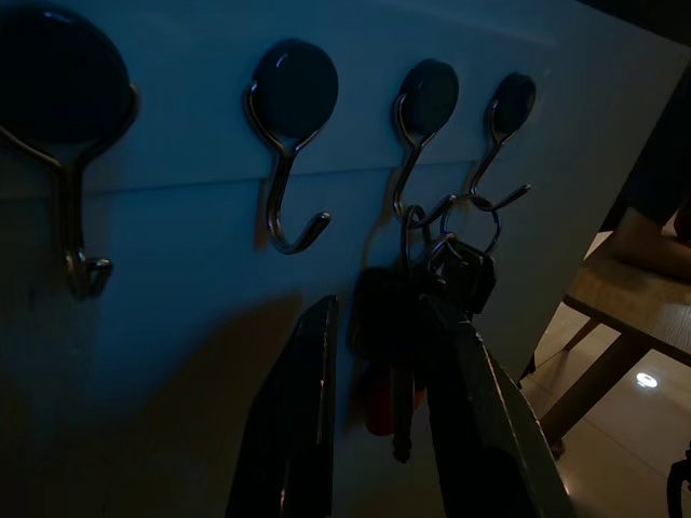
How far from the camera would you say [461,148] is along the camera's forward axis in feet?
0.480

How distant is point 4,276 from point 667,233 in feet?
3.310

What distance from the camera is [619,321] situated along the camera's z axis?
0.676m

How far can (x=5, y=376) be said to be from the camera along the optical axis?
83 mm

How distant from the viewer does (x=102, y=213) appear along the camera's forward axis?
7.8 centimetres

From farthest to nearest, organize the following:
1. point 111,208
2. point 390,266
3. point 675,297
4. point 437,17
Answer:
1. point 675,297
2. point 390,266
3. point 437,17
4. point 111,208

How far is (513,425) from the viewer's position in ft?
0.229

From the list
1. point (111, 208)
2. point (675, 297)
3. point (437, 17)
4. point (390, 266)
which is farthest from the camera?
point (675, 297)

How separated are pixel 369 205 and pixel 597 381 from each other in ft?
2.719

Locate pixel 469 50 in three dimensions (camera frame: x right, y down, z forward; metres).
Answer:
(0.036, -0.061, 0.124)

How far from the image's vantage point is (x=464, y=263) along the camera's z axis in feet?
0.508

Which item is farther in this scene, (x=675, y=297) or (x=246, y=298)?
(x=675, y=297)

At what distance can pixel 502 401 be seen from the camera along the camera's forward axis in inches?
2.90

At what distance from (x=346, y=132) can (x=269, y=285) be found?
0.046m

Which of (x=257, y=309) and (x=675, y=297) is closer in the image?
(x=257, y=309)

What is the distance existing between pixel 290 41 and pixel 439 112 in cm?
5.2

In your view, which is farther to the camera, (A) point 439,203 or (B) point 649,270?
(B) point 649,270

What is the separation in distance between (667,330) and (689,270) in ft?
0.701

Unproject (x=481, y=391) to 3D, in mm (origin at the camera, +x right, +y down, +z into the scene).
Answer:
(24, 23, 76)

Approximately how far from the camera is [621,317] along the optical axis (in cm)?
68.1

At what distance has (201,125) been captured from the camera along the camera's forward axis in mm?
83

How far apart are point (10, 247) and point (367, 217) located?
0.292 feet

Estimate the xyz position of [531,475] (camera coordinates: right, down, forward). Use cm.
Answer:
(2.7, 3.1, 6.2)
